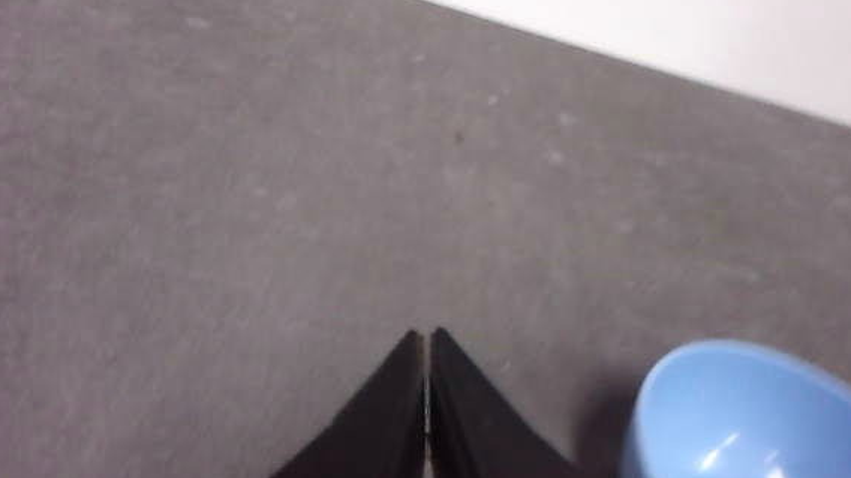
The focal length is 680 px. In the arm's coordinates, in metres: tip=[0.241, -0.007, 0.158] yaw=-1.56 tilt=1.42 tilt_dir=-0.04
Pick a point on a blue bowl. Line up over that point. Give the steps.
Blue bowl: pixel (761, 450)
Going straight down, the gripper lands: below the image
Offset right in the image ≈ 0.179 m
Offset up in the image ≈ 0.107 m
Image right, in the arm's axes = (cos(yaw), sin(yaw)) = (cos(-1.56), sin(-1.56)) = (0.011, -1.000)
Image up, in the arm's axes = (-sin(yaw), cos(yaw)) = (1.000, 0.011)
Move = offset right × image right + offset up × image up = 0.179 × (0.011, -1.000) + 0.107 × (1.000, 0.011) = (0.109, -0.178) m
New position = tip + move = (0.241, -0.007) + (0.109, -0.178) = (0.350, -0.185) m
Distance to move = √(0.109² + (-0.178)²) = 0.209 m
Lined up already (within 0.02 m)? 0.209 ≥ 0.02, so no
